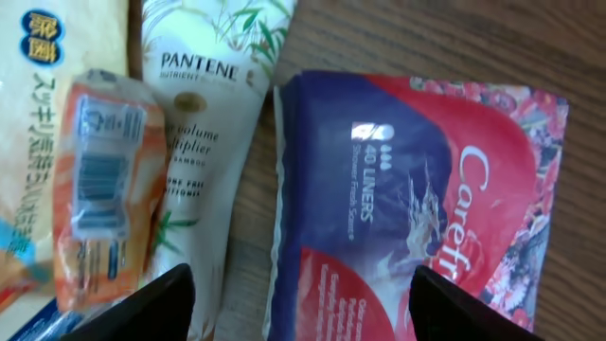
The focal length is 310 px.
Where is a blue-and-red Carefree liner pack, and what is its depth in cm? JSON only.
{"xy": [407, 190], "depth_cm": 11.7}
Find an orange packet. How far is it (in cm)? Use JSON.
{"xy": [99, 180], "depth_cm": 9.3}
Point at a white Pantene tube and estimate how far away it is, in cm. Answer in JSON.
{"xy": [204, 114], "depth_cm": 11.8}
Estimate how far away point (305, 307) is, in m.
0.126
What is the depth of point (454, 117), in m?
0.118
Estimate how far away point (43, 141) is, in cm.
11.7
